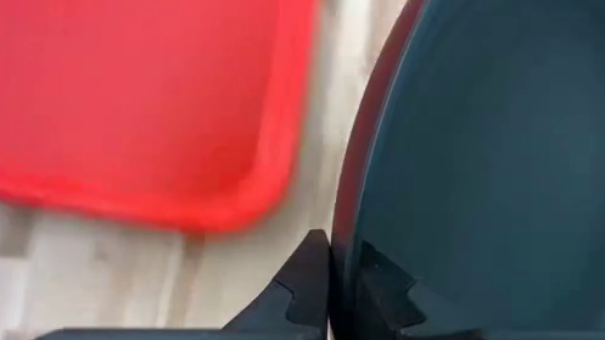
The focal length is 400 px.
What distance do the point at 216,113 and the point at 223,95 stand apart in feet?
0.05

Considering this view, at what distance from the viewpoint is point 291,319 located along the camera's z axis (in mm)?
59

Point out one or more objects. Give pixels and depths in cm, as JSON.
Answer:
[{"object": "plate", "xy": [516, 141], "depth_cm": 12.7}]

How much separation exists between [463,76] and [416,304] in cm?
7.3

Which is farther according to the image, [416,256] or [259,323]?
[416,256]

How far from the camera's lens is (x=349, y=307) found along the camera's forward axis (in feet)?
0.27

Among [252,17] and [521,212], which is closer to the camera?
[521,212]

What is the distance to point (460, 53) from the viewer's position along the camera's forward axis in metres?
0.11

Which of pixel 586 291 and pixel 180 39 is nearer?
pixel 586 291

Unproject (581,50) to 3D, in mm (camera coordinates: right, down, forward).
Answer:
(93, -40, 131)

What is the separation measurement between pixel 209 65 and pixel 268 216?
12.6cm

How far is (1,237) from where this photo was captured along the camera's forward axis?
226mm

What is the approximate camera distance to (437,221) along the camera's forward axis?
117mm

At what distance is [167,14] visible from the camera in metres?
0.29

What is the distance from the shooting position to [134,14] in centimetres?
28.2

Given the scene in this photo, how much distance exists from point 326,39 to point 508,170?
0.28 m

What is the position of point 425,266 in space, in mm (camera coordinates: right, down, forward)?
(36, 28, 116)

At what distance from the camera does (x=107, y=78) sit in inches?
10.49
